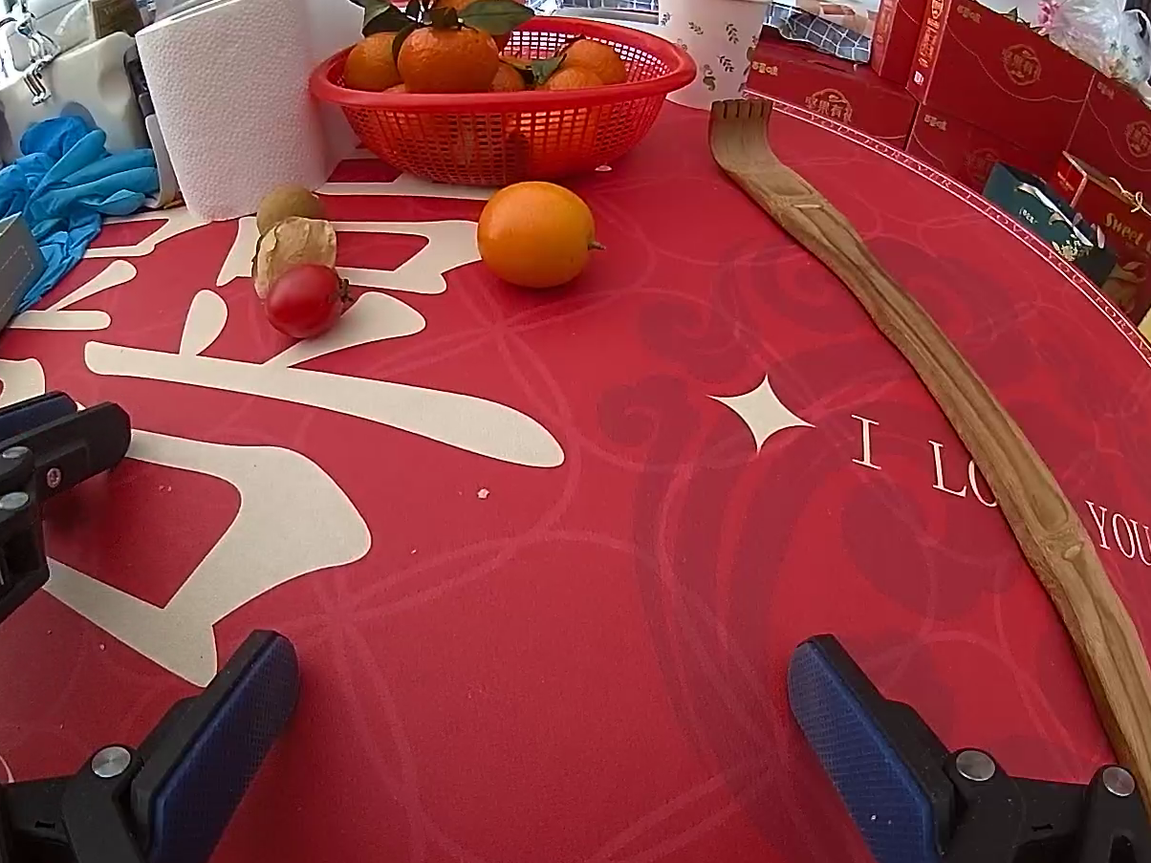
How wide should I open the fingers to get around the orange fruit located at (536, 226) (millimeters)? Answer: 35 millimeters.
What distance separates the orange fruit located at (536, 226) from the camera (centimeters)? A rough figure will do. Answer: 16 centimeters.
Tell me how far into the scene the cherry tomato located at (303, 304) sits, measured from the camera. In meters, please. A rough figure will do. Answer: 0.16 meters.
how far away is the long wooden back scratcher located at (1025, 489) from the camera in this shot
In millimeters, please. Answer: 128 millimeters.
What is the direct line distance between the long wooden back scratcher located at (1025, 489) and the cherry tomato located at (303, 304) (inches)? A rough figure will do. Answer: 9 inches.
